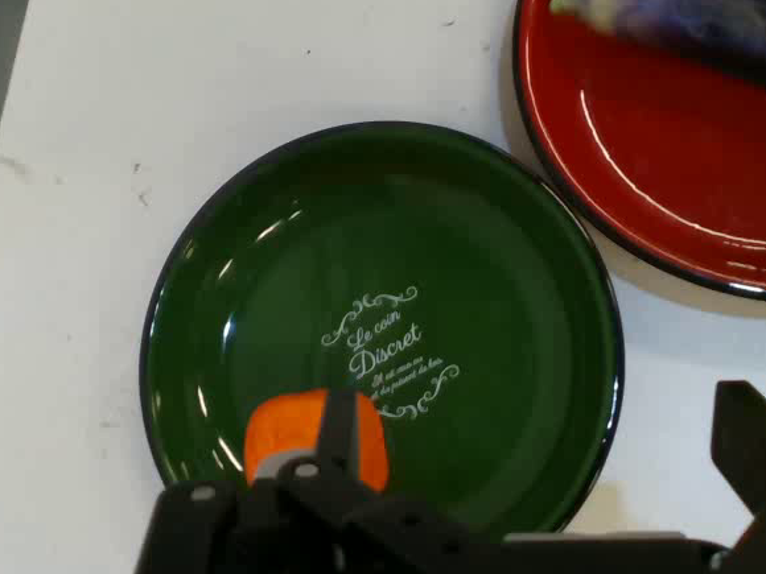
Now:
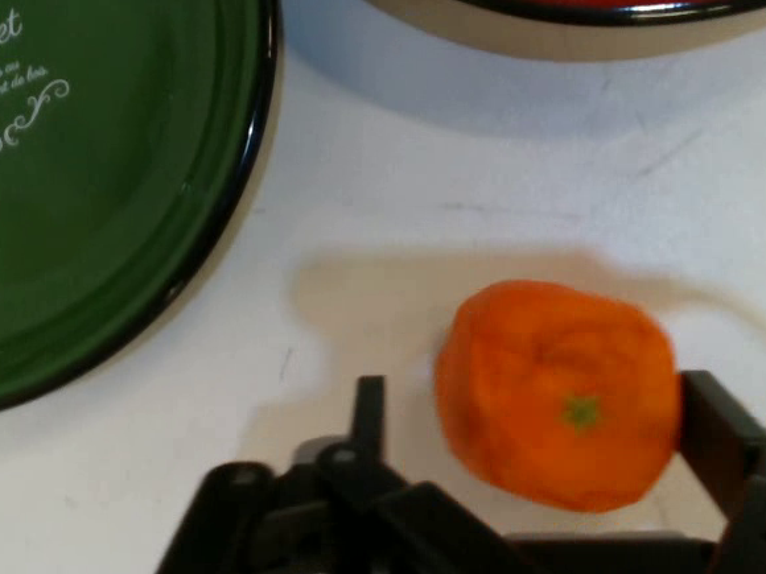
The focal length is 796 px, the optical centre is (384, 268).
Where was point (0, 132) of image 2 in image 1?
[414, 404]
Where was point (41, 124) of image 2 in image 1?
[443, 396]
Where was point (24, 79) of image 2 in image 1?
[427, 367]
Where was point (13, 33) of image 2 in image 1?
[416, 338]
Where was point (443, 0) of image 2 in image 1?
[704, 290]
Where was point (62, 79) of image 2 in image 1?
[454, 365]
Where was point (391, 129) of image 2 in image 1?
[686, 375]
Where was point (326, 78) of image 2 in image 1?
[634, 346]
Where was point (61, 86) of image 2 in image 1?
[453, 369]
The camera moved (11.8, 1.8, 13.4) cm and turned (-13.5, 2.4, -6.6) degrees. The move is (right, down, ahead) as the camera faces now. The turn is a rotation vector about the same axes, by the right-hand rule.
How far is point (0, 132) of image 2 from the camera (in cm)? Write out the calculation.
Same point in image 1: (414, 404)
Lens distortion: small
Without the rotation = (414, 404) rotated by (13.5, -2.4, 6.6) degrees = (376, 216)
Shift in x = 376 - 0 = 376 px
Pixels from centre = 376 - 384 = -8 px
Depth = (focal length * move right - pixels from centre * move ahead) / shift = (796 * 11.8 - (-8) * 13.4) / 376 = (9392.8 - (-107.2)) / 376 = 9500 / 376 = 25.3 cm
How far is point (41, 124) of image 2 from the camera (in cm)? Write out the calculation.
Same point in image 1: (443, 396)
Lens distortion: small
Without the rotation = (443, 396) rotated by (13.5, -2.4, 6.6) degrees = (405, 212)
Shift in x = 405 - 41 = 364 px
Pixels from centre = 405 - 384 = 21 px
Depth = (focal length * move right - pixels from centre * move ahead) / shift = (796 * 11.8 - 21 * 13.4) / 364 = (9392.8 - 281.4) / 364 = 9111.4 / 364 = 25.0 cm
